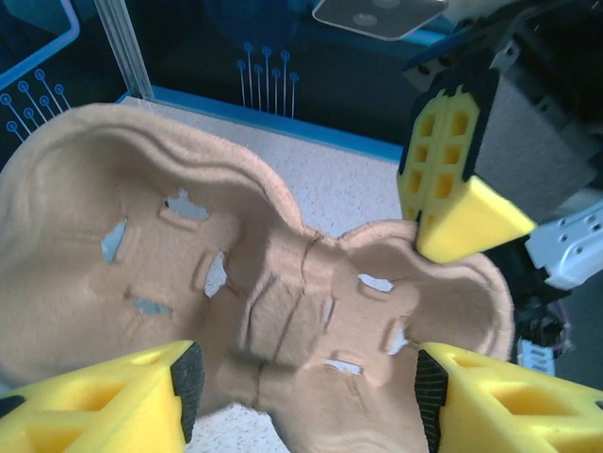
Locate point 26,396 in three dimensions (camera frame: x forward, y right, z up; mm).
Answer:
(64, -48, -30)

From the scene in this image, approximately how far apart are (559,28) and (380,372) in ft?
0.536

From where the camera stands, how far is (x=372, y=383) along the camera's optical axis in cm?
18.4

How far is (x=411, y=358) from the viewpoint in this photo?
186mm

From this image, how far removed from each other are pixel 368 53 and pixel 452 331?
558mm

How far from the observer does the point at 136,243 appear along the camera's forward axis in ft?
0.521

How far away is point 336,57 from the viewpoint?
641mm

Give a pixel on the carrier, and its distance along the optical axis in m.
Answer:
(264, 283), 0.133 m

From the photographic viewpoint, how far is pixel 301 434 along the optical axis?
0.141 meters

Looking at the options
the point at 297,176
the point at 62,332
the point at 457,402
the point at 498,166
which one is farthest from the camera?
the point at 297,176

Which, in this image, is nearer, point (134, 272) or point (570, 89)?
point (570, 89)

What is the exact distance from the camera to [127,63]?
769 mm

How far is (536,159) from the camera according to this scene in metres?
0.127

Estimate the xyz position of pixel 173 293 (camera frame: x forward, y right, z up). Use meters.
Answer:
(0.162, -0.057, -0.030)

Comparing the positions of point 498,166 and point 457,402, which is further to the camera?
point 498,166

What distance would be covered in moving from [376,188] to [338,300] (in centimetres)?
50.3

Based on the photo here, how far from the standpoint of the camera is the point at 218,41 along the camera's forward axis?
2.279 feet

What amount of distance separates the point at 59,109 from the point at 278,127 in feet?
1.335
